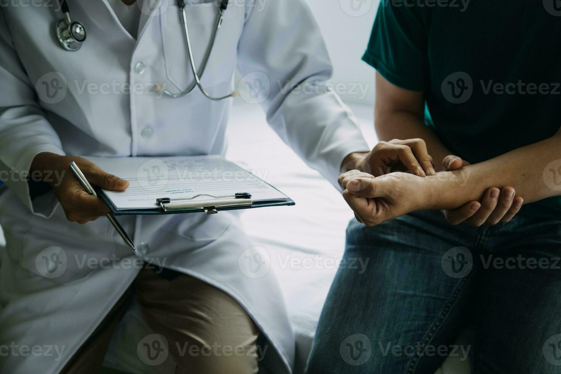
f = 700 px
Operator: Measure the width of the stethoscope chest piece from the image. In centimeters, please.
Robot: 4.6 cm
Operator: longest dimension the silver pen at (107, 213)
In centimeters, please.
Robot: 13.4 cm
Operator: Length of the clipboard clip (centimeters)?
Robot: 11.1 cm
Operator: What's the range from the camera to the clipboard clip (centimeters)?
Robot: 82.5 cm
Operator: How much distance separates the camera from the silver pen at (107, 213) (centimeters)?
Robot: 86.9 cm
